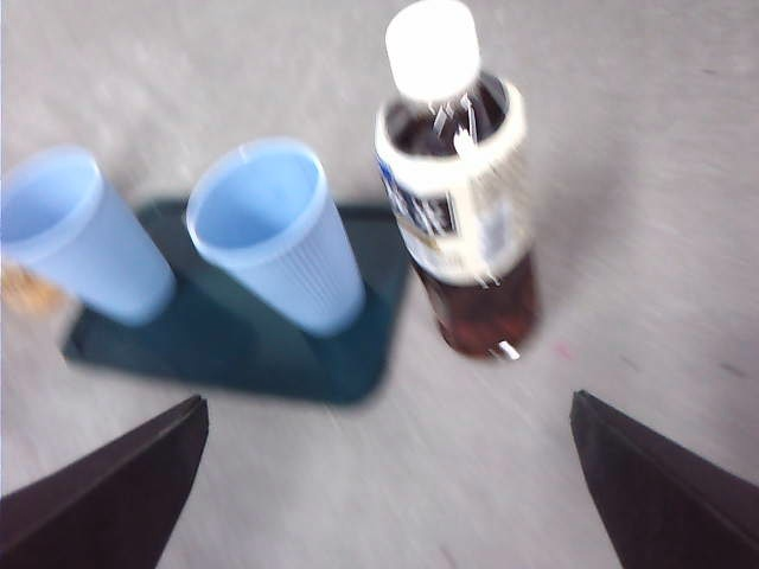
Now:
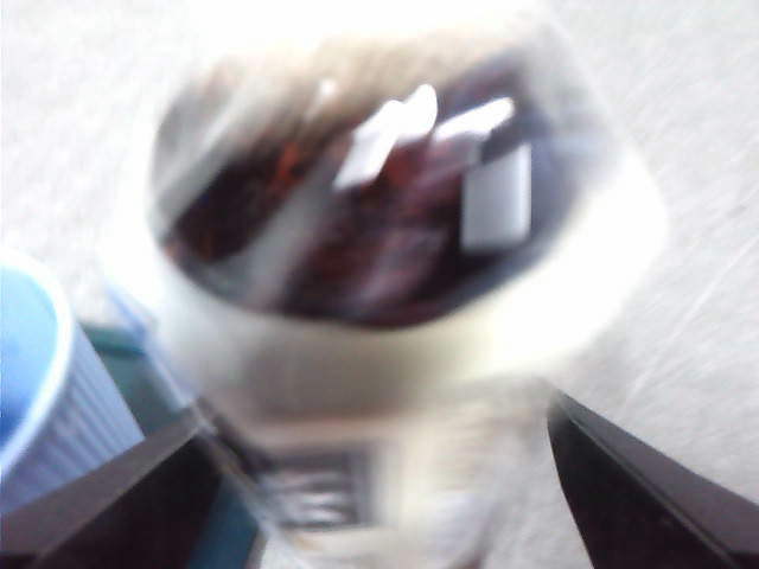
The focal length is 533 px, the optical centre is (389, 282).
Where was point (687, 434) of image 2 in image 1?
[649, 217]
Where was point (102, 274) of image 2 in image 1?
hidden
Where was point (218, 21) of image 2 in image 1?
out of view
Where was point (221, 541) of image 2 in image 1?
[384, 290]
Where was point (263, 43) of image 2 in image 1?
out of view
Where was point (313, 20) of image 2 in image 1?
out of view
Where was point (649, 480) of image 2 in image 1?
on the gripper
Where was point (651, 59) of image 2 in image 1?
out of view
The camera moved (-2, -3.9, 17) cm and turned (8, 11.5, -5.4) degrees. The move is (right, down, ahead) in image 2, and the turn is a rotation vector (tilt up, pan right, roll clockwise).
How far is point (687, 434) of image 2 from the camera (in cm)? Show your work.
Match in image 1: (649, 217)
Lens distortion: small
With the camera's turn undone = (649, 217) rotated by (-8, -11.5, 5.4) degrees = (527, 312)
Parallax in x = 527 - 687 = -160 px
Pixels from centre = 527 - 389 = 138 px
Depth = (focal length · move right - pixels from centre · move ahead) / parallax = (533 · (-2) - 138 · 17) / (-160) = (-1066 - 2346) / (-160) = -3412 / (-160) = 21.3 cm
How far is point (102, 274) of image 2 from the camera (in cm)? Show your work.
Match in image 1: hidden, so can't triangulate
Depth by eye ≈ 27.7 cm
